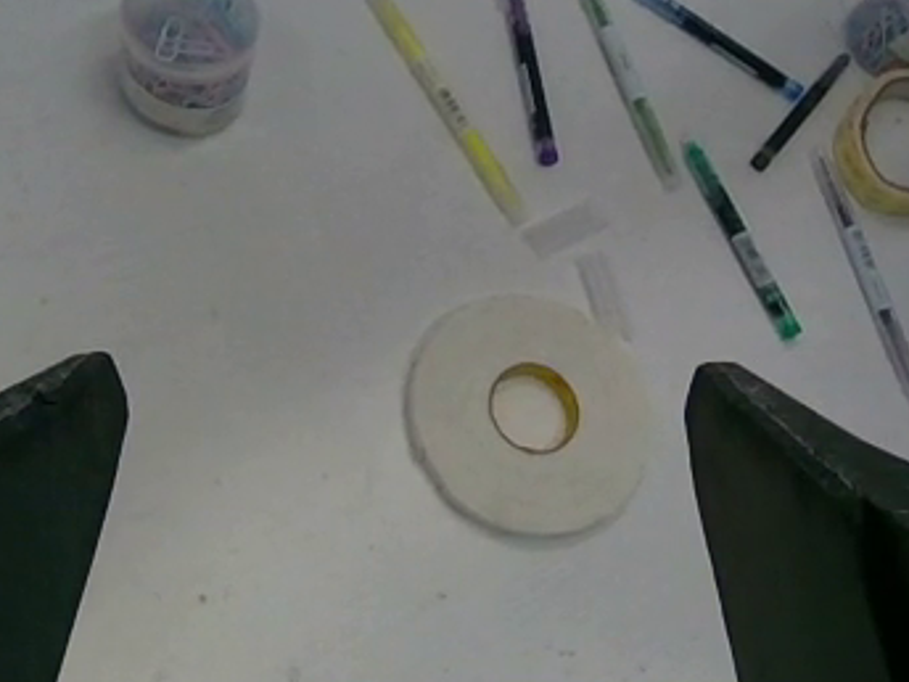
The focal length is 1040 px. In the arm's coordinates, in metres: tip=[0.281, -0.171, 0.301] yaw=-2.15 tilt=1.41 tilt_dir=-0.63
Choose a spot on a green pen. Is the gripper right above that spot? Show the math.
Green pen: at (770, 297)
Going straight down, the gripper lands at: (211, 670)
Offset right in the picture ≈ 0.257 m
Offset up in the picture ≈ 0.187 m
Picture right, in the arm's axes = (cos(yaw), sin(yaw)) = (cos(-2.15), sin(-2.15)) = (-0.547, -0.837)
Picture up, in the arm's axes = (-sin(yaw), cos(yaw)) = (0.837, -0.547)
Move = offset right * picture right + offset up * picture up = 0.257 * (-0.547, -0.837) + 0.187 * (0.837, -0.547) = (0.016, -0.317) m
New position = tip + move = (0.281, -0.171) + (0.016, -0.317) = (0.297, -0.488) m
Distance to move = sqrt(0.016^2 + (-0.317)^2) = 0.317 m
Lined up (within 0.02 m)? 0.317 >= 0.02, so no
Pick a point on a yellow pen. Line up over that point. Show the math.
Yellow pen: at (389, 17)
Going straight down, the gripper lands at: (211, 670)
Offset right in the picture ≈ 0.056 m
Offset up in the picture ≈ 0.321 m
Picture right, in the arm's axes = (cos(yaw), sin(yaw)) = (cos(-2.15), sin(-2.15)) = (-0.547, -0.837)
Picture up, in the arm's axes = (-sin(yaw), cos(yaw)) = (0.837, -0.547)
Move = offset right * picture right + offset up * picture up = 0.056 * (-0.547, -0.837) + 0.321 * (0.837, -0.547) = (0.238, -0.222) m
New position = tip + move = (0.281, -0.171) + (0.238, -0.222) = (0.519, -0.393) m
Distance to move = sqrt(0.238^2 + (-0.222)^2) = 0.325 m
Already lined up (within 0.02 m)? 0.325 >= 0.02, so no
